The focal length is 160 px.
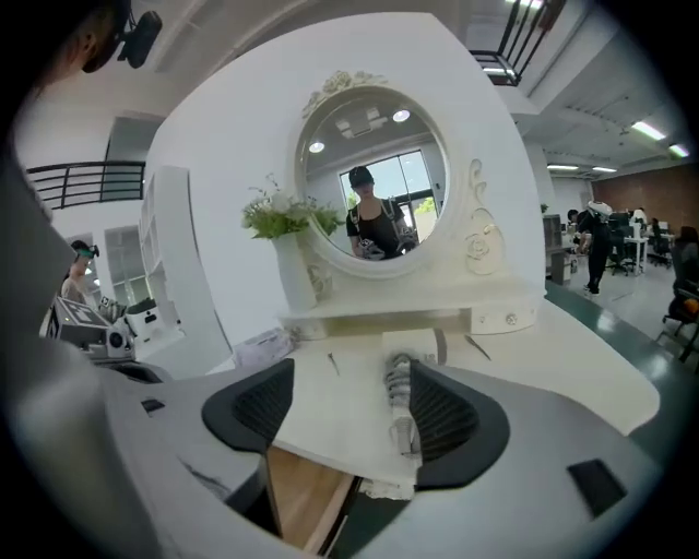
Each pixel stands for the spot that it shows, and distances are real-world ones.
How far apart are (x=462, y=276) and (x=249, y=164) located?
914 mm

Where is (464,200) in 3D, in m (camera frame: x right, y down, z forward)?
(0.289, -0.196, 0.342)

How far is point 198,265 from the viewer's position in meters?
0.876

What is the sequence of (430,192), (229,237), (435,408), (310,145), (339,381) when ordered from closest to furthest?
(435,408) → (339,381) → (430,192) → (310,145) → (229,237)

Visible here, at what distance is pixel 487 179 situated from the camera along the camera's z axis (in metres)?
0.301

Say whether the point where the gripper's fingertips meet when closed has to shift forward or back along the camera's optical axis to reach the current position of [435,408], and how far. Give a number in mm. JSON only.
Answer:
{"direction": "back", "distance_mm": 48}

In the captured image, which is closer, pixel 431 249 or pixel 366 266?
pixel 431 249

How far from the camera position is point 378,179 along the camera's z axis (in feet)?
1.483

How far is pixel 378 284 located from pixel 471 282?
26.2 centimetres

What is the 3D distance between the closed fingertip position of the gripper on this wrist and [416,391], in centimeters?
5.4

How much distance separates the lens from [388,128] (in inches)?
15.49

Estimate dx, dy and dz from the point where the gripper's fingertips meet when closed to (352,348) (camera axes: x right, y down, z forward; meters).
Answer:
(0.014, 0.126, 0.292)

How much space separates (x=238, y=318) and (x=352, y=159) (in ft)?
3.224

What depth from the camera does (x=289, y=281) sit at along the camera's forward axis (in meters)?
0.478

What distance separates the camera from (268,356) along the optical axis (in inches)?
15.05

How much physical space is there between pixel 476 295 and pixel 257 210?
575 millimetres

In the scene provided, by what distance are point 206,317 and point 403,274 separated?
4.023 feet

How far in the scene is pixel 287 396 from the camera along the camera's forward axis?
7.6cm

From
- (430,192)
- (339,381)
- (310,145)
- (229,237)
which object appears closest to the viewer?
(339,381)

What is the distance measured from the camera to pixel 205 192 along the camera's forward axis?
73.7cm

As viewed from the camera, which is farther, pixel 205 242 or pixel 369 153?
pixel 205 242

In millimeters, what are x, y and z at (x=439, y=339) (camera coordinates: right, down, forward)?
(159, 108, 261)

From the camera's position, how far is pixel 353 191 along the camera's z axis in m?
0.485

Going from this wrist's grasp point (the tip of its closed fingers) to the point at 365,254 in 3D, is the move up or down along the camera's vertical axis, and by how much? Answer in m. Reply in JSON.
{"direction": "up", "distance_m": 0.125}

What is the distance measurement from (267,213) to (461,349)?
55.6 cm

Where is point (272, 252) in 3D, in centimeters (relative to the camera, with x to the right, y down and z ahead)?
(-31.4, -10.4, 63.1)

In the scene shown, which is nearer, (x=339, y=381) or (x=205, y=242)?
(x=339, y=381)
